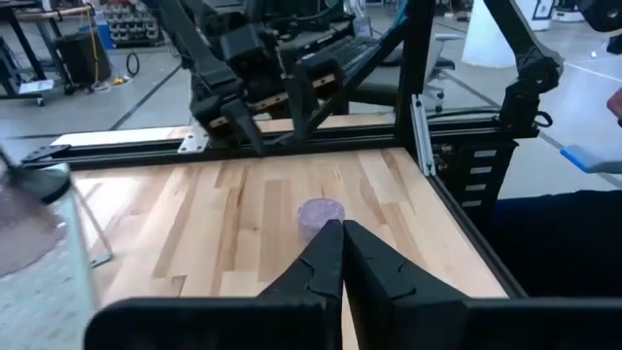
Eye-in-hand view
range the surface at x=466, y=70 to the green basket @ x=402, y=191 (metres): no green basket visible
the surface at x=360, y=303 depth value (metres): 0.08
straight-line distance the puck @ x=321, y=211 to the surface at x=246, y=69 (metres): 0.20
